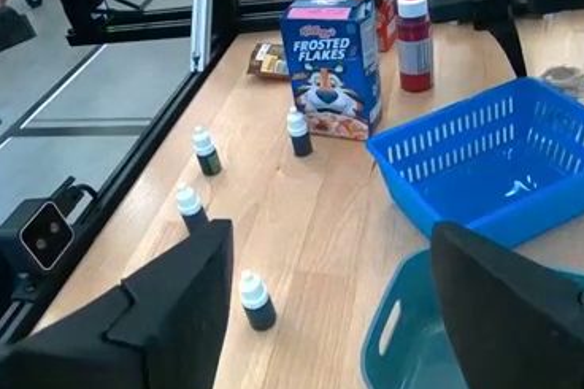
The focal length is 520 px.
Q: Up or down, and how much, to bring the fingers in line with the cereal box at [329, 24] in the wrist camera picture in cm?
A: 0.8 up
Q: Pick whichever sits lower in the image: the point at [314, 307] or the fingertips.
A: The point at [314, 307]
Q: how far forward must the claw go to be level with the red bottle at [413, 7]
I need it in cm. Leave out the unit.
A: 40.1
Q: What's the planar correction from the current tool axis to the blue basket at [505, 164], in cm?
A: 16.5 right, then 9.8 down
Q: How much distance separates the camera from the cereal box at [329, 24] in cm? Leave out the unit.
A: 42.5
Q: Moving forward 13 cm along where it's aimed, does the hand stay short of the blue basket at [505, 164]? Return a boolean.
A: True
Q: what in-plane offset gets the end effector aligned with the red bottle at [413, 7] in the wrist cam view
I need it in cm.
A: 10.3 right, then 1.7 up
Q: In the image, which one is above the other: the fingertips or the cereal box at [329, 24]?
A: The cereal box at [329, 24]
